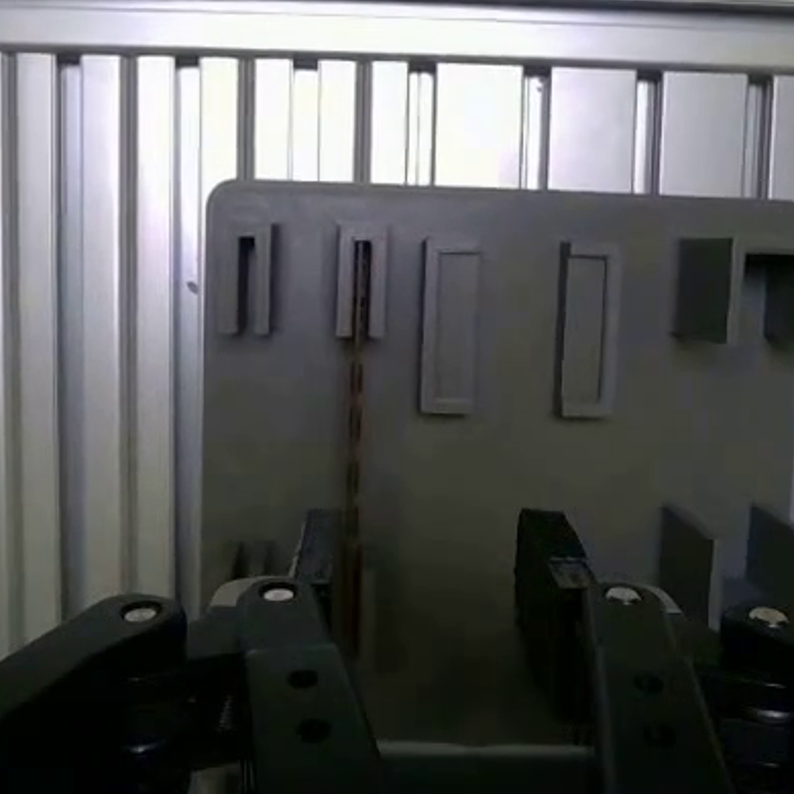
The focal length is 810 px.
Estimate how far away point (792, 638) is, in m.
0.103
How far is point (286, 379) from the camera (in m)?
0.271
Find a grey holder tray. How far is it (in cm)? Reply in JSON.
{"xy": [581, 353], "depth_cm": 26.8}
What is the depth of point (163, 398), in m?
0.278
